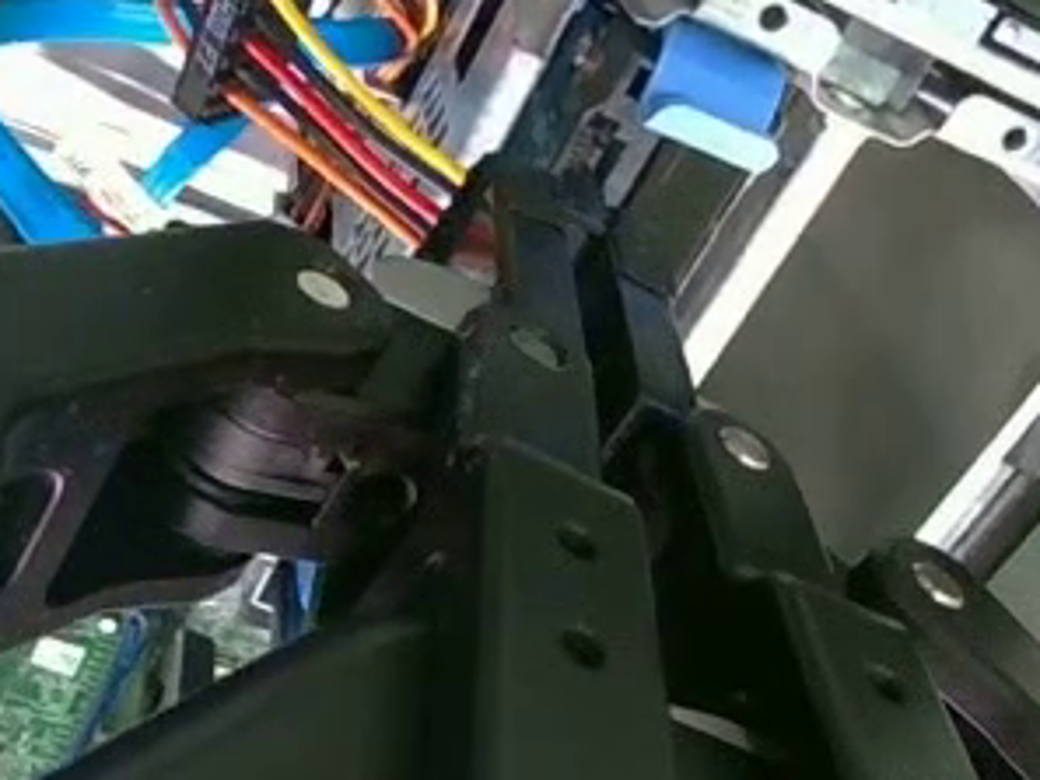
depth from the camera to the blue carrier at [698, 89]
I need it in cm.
Looks like 16.4 cm.
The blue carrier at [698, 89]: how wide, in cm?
About 1.7 cm.
